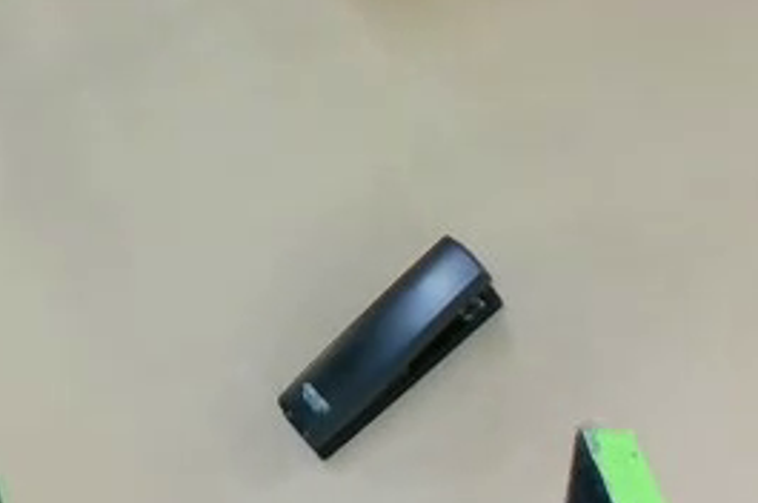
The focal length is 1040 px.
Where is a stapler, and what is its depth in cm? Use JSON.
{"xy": [393, 344], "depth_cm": 45.9}
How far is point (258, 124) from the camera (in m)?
0.588
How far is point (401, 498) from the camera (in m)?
0.468
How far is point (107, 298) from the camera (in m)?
0.549
